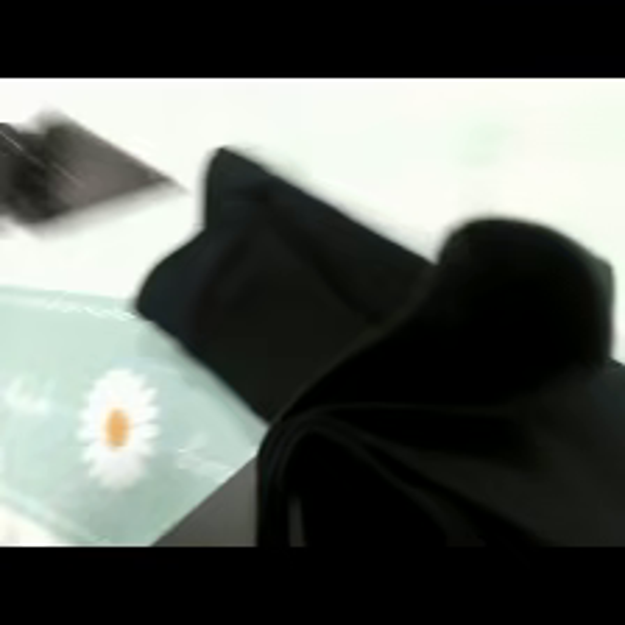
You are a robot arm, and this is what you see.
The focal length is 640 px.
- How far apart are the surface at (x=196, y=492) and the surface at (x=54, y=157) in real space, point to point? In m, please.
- 0.43m
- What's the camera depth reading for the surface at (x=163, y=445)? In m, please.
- 0.59m
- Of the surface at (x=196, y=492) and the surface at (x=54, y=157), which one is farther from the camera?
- the surface at (x=54, y=157)
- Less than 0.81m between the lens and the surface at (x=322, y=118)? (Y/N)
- Y
